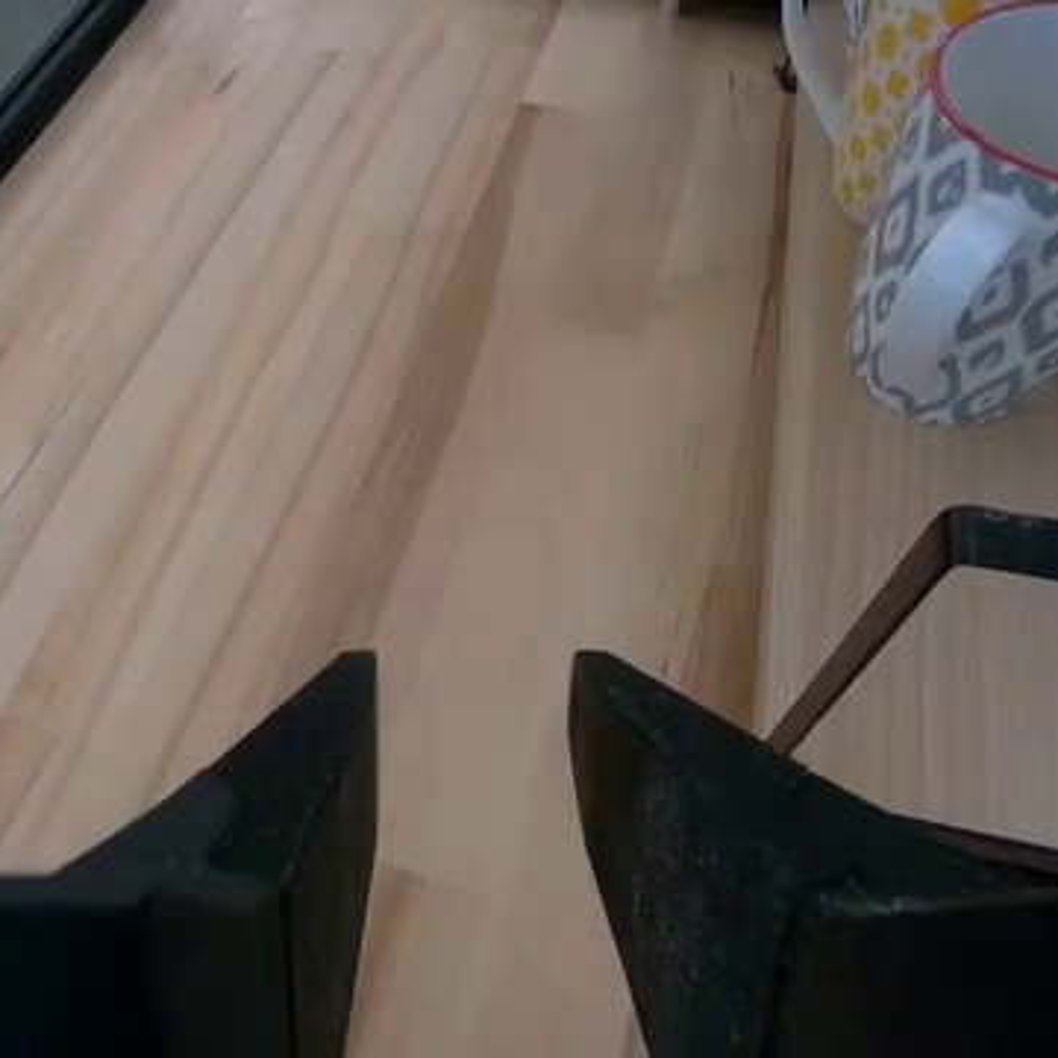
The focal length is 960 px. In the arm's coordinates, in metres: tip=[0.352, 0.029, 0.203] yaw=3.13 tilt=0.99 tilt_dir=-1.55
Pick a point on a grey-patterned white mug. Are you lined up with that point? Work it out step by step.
Grey-patterned white mug: pixel (1047, 177)
Where the gripper would land if it went straight down: (476, 1027)
Gap right in the picture ≈ 0.148 m
Gap up in the picture ≈ 0.161 m
Picture right, in the arm's axes = (cos(yaw), sin(yaw)) = (cos(3.13), sin(3.13)) = (-1.000, 0.012)
Picture up, in the arm's axes = (-sin(yaw), cos(yaw)) = (-0.012, -1.000)
Move = gap right × picture right + gap up × picture up = 0.148 × (-1.000, 0.012) + 0.161 × (-0.012, -1.000) = (-0.150, -0.159) m
Goal = tip + move = (0.352, 0.029) + (-0.150, -0.159) = (0.202, -0.130) m
Length of the move = √((-0.150)² + (-0.159)²) = 0.219 m
Lined up (within 0.02 m)? 0.219 ≥ 0.02, so no
